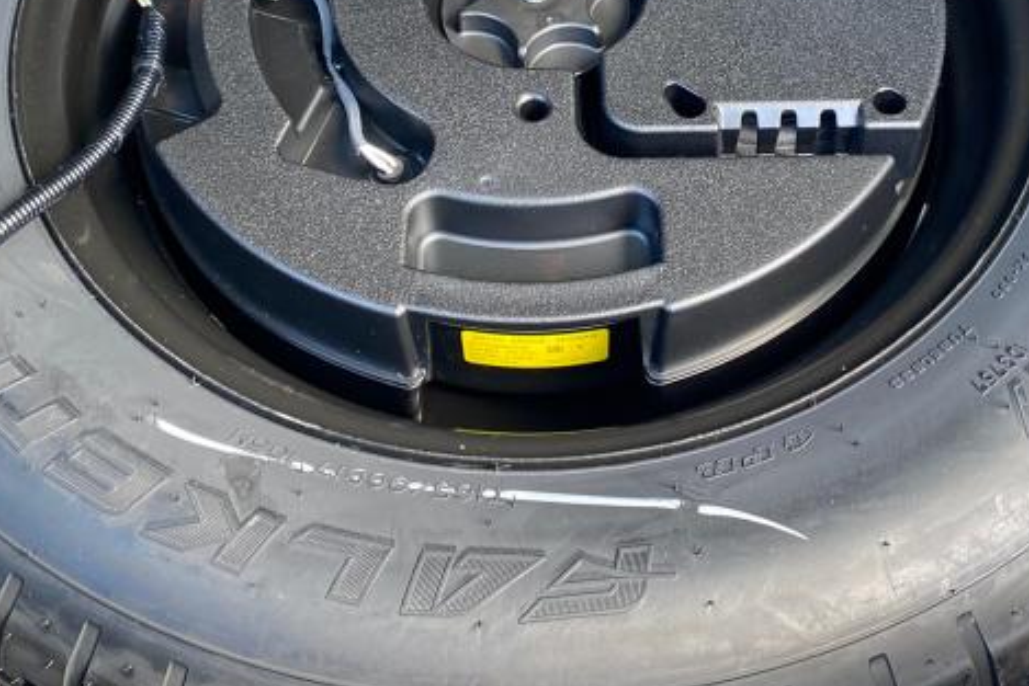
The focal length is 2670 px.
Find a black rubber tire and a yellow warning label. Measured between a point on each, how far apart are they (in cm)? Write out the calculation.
Black rubber tire: pixel (431, 570), depth ≈ 105.1 cm
Yellow warning label: pixel (534, 349), depth ≈ 113.8 cm
Gap across the image ≈ 8.9 cm
Depth gap = 113.8 - 105.1 = 8.7 cm
Total distance = √(gap across the image² + depth gap²) = √(8.9² + 8.7²) = 12.4 cm
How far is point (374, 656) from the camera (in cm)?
103.6
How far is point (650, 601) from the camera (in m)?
1.040
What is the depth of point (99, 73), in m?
1.267
